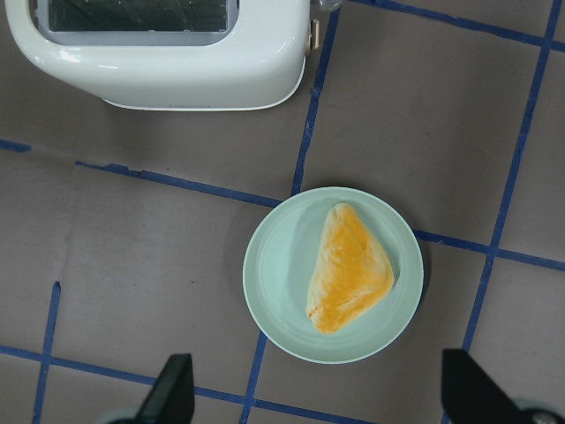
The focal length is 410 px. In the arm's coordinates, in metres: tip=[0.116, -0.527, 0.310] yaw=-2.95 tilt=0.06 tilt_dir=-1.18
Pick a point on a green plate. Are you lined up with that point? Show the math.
Green plate: at (281, 252)
Going straight down, the gripper lands at: (299, 253)
Gap right in the image ≈ -0.021 m
Gap up in the image ≈ 0.002 m
Image right, in the arm's axes = (cos(yaw), sin(yaw)) = (cos(-2.95), sin(-2.95)) = (-0.982, -0.190)
Image up, in the arm's axes = (-sin(yaw), cos(yaw)) = (0.190, -0.982)
Move = gap right × image right + gap up × image up = -0.021 × (-0.982, -0.190) + 0.002 × (0.190, -0.982) = (0.021, 0.002) m
New position = tip + move = (0.116, -0.527) + (0.021, 0.002) = (0.137, -0.525) m
Length of the move = √(0.021² + 0.002²) = 0.021 m
Lined up (within 0.02 m)? 0.021 ≥ 0.02, so no
